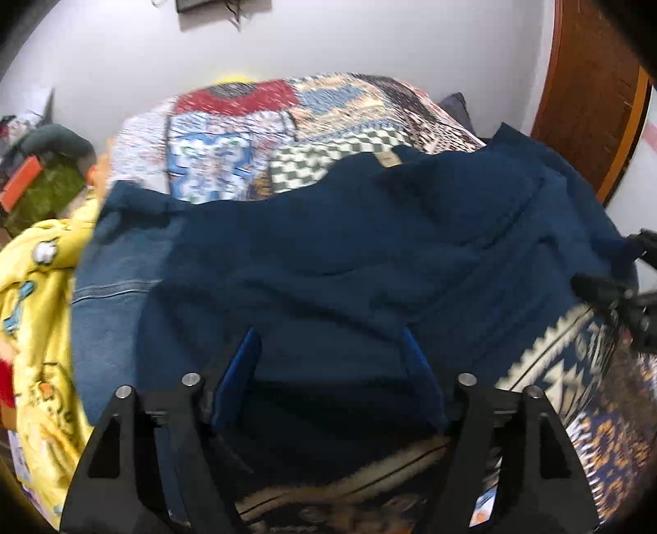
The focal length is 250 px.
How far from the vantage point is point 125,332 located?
159 mm

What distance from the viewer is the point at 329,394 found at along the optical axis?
0.333 feet

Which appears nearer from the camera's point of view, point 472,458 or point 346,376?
point 472,458

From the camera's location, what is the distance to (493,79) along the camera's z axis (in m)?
1.043

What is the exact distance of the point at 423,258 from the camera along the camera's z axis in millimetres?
125

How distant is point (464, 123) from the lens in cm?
108.0

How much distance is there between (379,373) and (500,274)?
85 mm

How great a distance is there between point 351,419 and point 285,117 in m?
0.425

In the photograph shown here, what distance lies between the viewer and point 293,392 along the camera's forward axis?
0.102m

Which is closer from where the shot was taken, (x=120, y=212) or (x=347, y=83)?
(x=120, y=212)

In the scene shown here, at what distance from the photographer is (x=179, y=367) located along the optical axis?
10.5cm

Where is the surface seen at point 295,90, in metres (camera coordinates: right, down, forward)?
(-0.068, -0.344, 0.412)

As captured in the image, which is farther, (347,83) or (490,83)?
(490,83)

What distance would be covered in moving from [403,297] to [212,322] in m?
0.100

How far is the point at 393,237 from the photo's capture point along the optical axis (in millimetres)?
135

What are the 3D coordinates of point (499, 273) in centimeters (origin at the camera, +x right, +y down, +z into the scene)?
(9.5, 0.5, 11.7)

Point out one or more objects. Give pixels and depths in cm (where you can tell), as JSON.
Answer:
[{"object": "patchwork quilt", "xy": [246, 123], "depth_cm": 34.3}, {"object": "yellow cartoon-print blanket", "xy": [37, 296]}, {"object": "dark blue garment", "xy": [349, 255], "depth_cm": 13.4}]

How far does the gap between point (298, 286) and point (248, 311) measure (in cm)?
2.9
